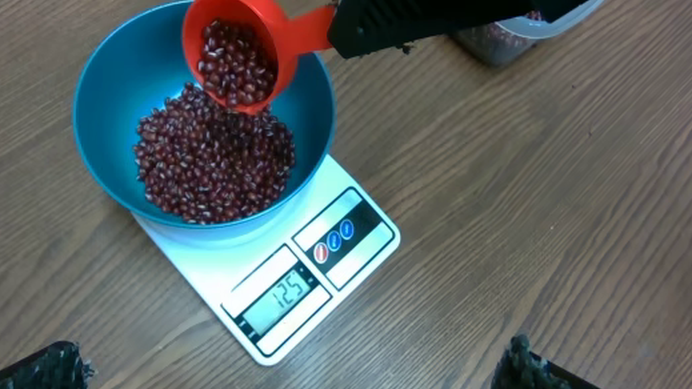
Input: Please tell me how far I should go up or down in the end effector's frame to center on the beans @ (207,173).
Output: In the gripper frame, the vertical correction needed to align with the beans @ (207,173) is 1.5 inches down.
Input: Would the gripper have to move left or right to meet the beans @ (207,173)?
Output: With the gripper as reference, the beans @ (207,173) sit to the left.
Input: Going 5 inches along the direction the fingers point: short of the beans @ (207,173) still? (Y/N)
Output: Y.
